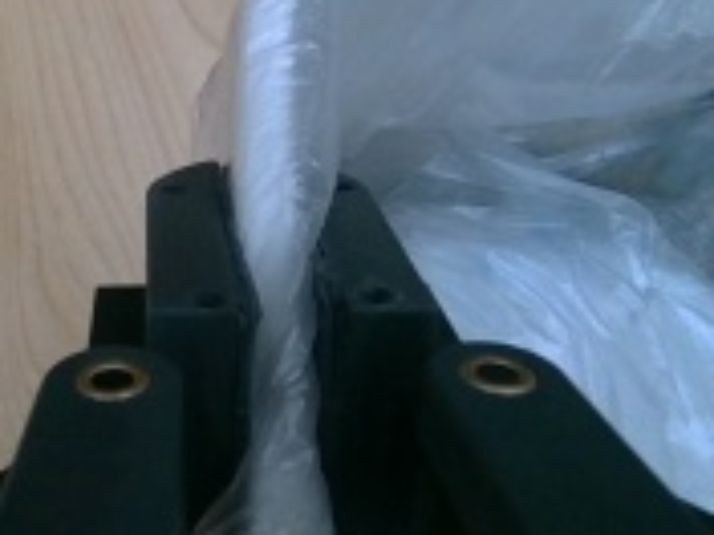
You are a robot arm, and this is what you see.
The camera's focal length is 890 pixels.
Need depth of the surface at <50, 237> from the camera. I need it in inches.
It's 9.5in away.
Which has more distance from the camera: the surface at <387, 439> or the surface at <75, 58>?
The surface at <75, 58> is more distant.
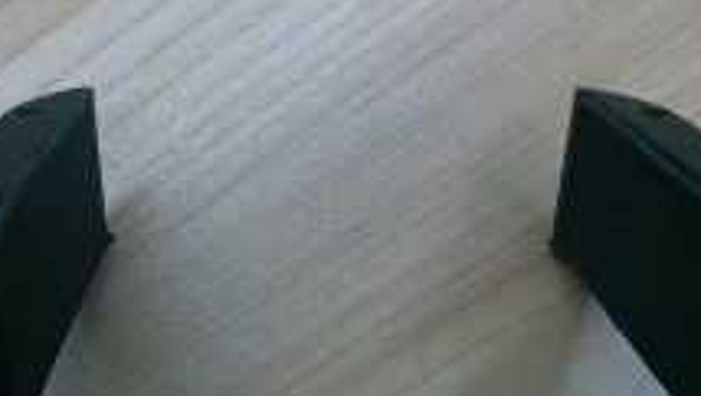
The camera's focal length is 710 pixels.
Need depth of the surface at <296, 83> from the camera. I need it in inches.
It's 4.5in away.
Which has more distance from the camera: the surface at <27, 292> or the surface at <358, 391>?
The surface at <358, 391> is more distant.
